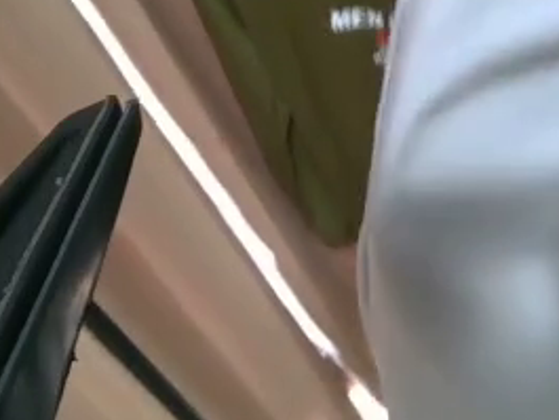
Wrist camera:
[INFO] how much farther pixel x=89, y=408 is than pixel x=11, y=72: 297 mm.
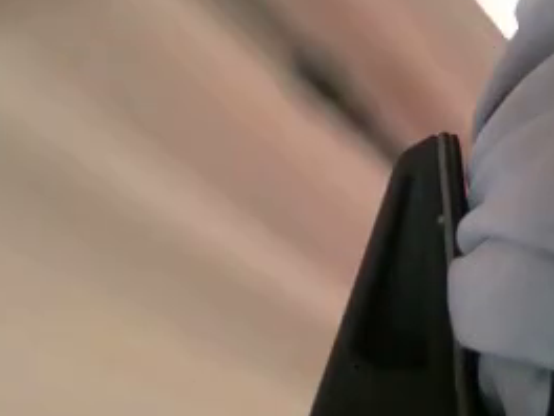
[INFO] how much farther pixel x=448, y=104 is than pixel x=418, y=26: 111 mm.
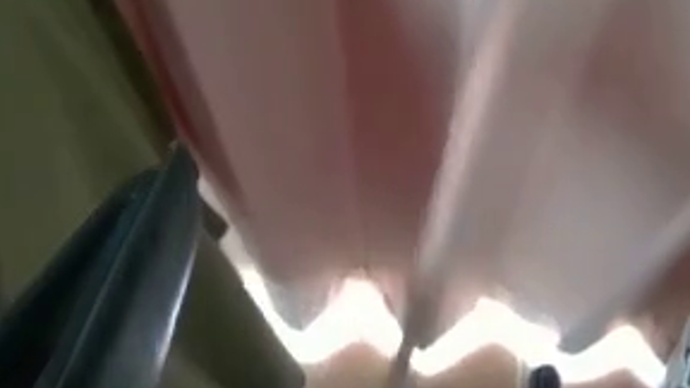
[INFO] how much farther pixel x=525, y=329 is than pixel x=664, y=264: 229 mm.
